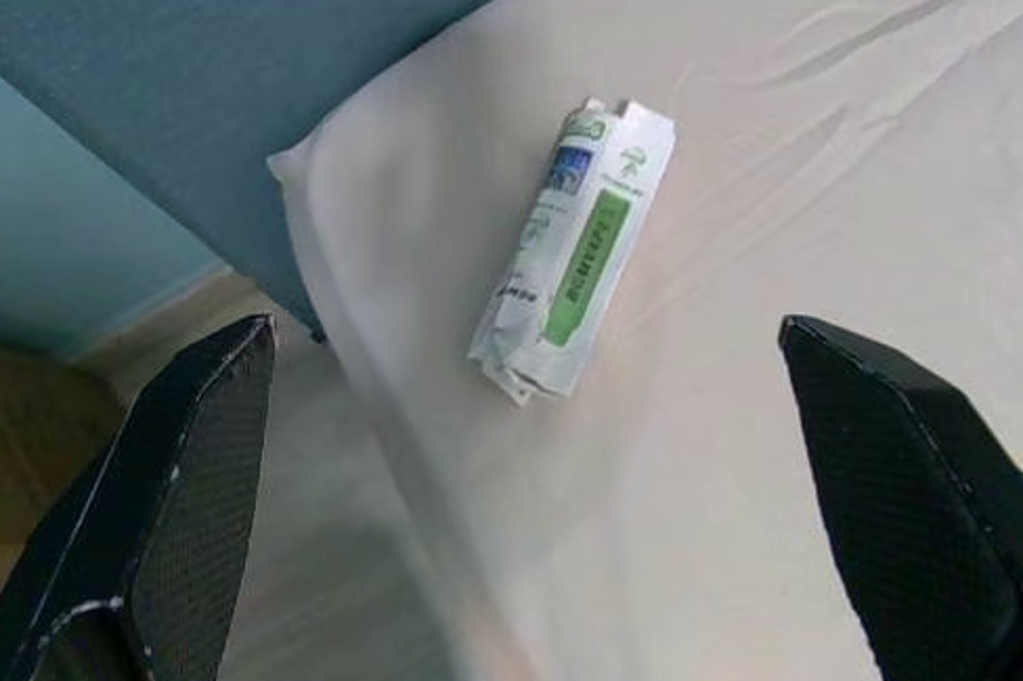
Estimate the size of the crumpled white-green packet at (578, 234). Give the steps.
Actual size ~ 14.1 cm
Edges: (510, 395), (635, 103)
Size in the image = sqrt((635 - 510)**2 + (395 - 103)**2) = 318 px
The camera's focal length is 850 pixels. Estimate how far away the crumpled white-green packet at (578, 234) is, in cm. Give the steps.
Distance = focal length * actual size / size in the image = 850 * 14.1 / 318 = 37.7 cm
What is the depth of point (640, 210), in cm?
36.3
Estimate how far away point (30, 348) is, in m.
0.769
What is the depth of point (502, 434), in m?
0.337
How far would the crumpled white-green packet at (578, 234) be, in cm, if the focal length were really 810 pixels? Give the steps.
Distance = focal length * actual size / size in the image = 810 * 14.1 / 318 = 35.9 cm
